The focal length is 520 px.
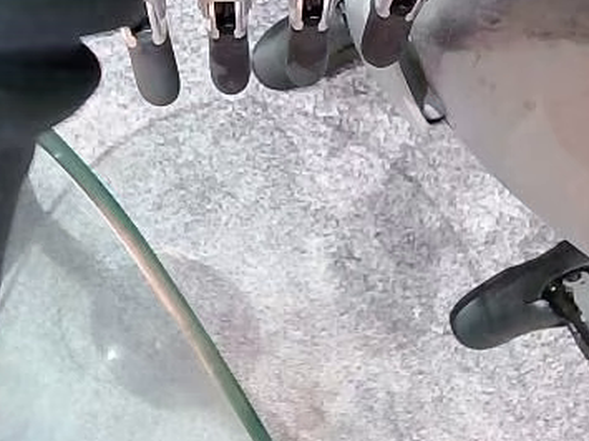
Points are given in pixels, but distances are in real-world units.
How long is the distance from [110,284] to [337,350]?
0.955 ft

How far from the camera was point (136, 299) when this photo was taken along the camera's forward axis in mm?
634

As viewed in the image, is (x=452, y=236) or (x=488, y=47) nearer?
(x=488, y=47)

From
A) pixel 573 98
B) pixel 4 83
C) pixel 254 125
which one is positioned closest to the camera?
pixel 4 83

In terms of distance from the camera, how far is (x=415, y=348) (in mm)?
656

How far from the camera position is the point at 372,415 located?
0.70 meters

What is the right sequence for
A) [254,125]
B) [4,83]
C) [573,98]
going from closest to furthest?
[4,83] < [573,98] < [254,125]

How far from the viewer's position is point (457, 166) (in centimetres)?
57.6

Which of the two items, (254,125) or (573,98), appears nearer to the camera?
(573,98)

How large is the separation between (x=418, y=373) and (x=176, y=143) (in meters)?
0.41

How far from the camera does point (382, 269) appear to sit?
24.45 inches

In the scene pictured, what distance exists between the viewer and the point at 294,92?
0.55m

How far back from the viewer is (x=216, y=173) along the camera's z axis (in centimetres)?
58.9

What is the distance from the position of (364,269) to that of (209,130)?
24.0 centimetres

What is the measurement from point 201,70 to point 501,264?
395mm

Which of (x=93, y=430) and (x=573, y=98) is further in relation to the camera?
(x=93, y=430)

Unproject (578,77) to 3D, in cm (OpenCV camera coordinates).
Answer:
(3.7, -1.9, 7.2)

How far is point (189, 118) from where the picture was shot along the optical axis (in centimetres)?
56.6

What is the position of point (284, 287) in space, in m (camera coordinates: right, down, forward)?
(-0.012, 0.081, 0.639)

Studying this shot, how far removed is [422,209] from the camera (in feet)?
1.95

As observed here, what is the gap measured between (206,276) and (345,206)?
7.54 inches

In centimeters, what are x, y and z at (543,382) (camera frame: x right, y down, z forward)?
(29.4, 19.2, 65.9)

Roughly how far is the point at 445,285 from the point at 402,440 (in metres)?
0.23
